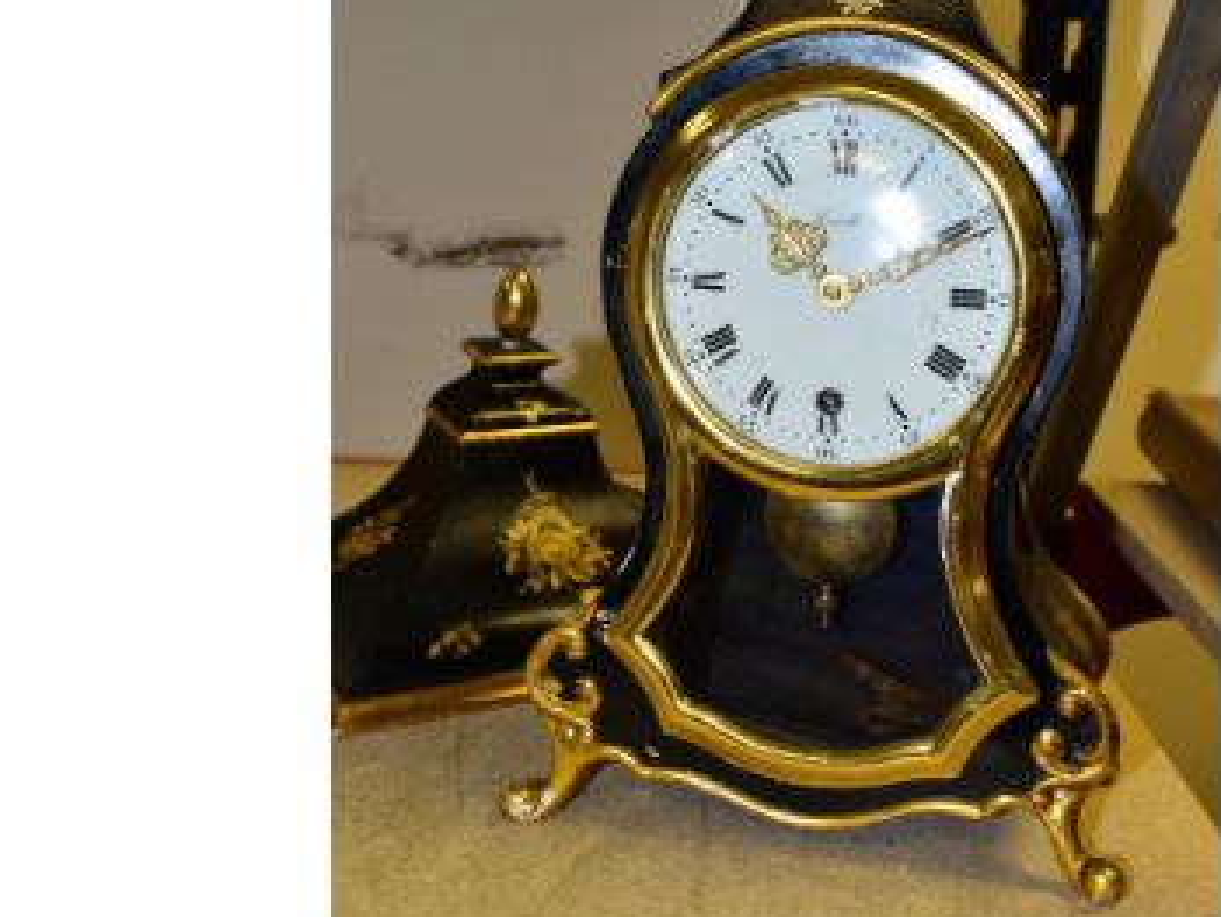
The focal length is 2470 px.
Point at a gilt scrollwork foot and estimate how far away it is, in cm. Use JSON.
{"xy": [1079, 786], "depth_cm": 70.8}
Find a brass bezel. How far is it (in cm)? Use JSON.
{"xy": [814, 479], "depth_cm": 70.9}
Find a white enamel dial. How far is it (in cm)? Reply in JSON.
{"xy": [839, 284], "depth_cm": 69.5}
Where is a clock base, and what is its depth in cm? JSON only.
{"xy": [1044, 793], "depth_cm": 71.1}
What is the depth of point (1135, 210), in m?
0.921
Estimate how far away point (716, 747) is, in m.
0.729
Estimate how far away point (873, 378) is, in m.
0.701
